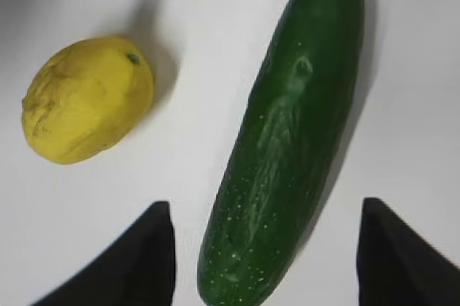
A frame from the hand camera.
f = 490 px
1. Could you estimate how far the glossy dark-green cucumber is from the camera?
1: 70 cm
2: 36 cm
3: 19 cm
3: 19 cm
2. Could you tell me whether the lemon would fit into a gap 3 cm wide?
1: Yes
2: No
2: No
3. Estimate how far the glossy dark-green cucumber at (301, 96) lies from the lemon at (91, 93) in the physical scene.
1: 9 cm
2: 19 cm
1: 9 cm
